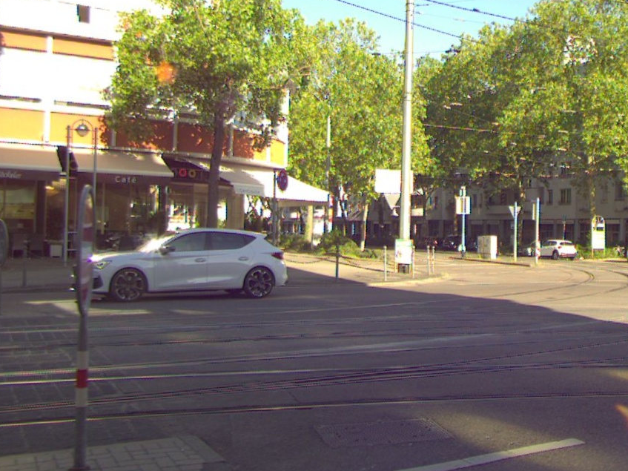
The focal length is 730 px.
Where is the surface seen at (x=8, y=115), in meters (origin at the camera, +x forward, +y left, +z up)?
(26.44, 10.56, 4.03)

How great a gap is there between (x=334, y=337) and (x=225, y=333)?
1.41 metres

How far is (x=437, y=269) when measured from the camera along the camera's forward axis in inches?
1066

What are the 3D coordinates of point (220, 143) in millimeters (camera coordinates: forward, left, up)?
(29763, 3679, 3562)

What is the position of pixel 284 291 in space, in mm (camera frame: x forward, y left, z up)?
(15988, 612, -1149)

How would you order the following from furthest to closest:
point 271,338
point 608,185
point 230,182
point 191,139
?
point 608,185
point 230,182
point 191,139
point 271,338

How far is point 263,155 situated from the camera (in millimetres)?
31754

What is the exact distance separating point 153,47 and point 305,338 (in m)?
17.3

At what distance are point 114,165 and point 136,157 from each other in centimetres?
141

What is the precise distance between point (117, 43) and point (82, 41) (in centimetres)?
356

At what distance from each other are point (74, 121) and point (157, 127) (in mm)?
2917

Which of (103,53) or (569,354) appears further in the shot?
(103,53)

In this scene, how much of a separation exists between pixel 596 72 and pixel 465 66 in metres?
19.1

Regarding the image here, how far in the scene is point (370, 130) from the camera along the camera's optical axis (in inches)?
1453

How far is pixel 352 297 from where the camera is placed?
1513cm

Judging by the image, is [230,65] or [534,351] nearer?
[534,351]

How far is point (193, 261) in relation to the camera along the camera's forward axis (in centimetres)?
1506

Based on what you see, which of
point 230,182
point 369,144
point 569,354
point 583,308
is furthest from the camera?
point 369,144

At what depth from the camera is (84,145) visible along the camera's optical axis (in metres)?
27.4

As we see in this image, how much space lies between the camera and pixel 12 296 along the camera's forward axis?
14575 mm

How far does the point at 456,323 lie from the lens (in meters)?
10.9

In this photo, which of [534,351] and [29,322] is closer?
[534,351]

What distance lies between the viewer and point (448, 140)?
68.7 meters
